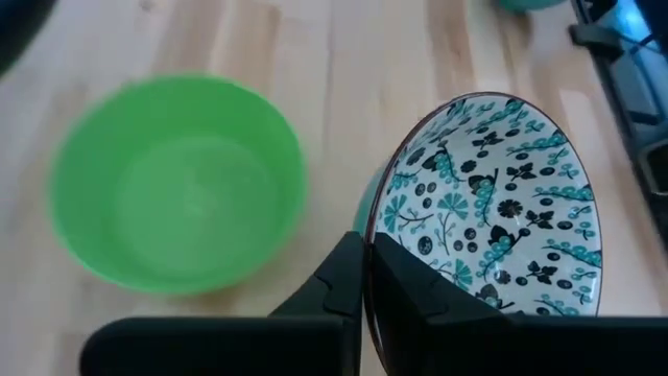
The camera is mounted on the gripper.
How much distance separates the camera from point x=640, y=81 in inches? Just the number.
13.6

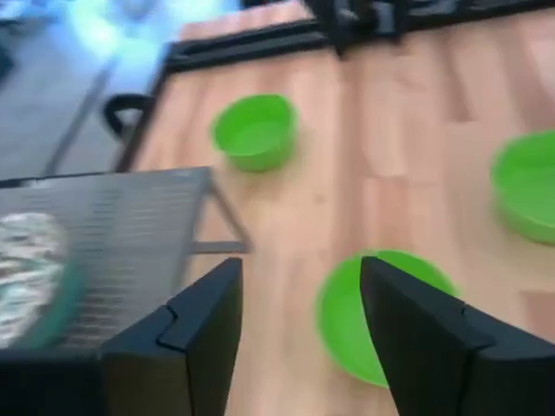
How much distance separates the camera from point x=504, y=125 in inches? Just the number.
17.9

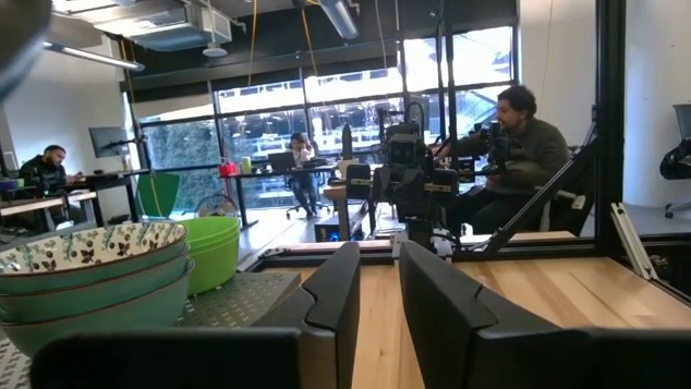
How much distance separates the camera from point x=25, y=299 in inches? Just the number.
7.9

